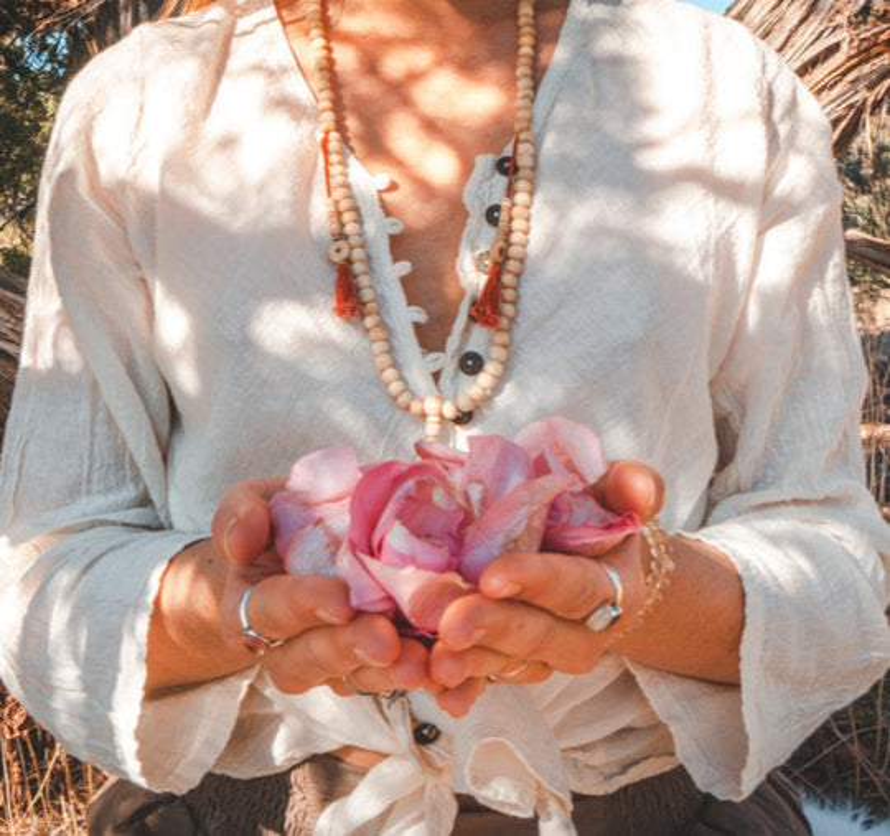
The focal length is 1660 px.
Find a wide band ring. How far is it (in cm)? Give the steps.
Position in the image: (249, 632)
Endpoints: (241, 596), (264, 652)
Size in the image = √((264 - 241)² + (652 - 596)²) = 61 px
True size ≈ 2.4 cm
Distance = focal length · true size / size in the image = 1660 · 2.4 / 61 = 65.3 cm
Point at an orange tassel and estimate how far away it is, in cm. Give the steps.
Position in the image: (490, 299)
Endpoints: (483, 327), (496, 263)
Size in the image = √((496 - 483)² + (327 - 263)²) = 65 px
True size ≈ 3.2 cm
Distance = focal length · true size / size in the image = 1660 · 3.2 / 65 = 81.7 cm
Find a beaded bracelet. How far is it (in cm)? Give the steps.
Position in the image: (655, 574)
Endpoints: (613, 643), (663, 530)
Size in the image = √((663 - 613)² + (643 - 530)²) = 124 px
True size ≈ 5.4 cm
Distance = focal length · true size / size in the image = 1660 · 5.4 / 124 = 72.3 cm
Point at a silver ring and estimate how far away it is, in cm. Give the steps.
Position in the image: (607, 607)
Endpoints: (599, 632), (618, 574)
Size in the image = √((618 - 599)² + (632 - 574)²) = 61 px
True size ≈ 2.4 cm
Distance = focal length · true size / size in the image = 1660 · 2.4 / 61 = 65.3 cm
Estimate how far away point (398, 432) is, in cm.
80.0
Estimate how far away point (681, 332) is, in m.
0.812
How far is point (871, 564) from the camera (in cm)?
80.6
